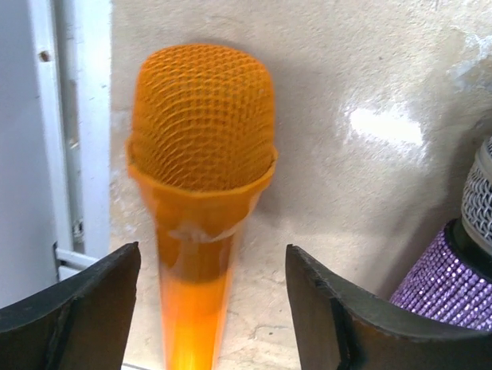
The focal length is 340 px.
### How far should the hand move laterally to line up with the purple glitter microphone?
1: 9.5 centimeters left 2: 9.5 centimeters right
2: 9.5 centimeters right

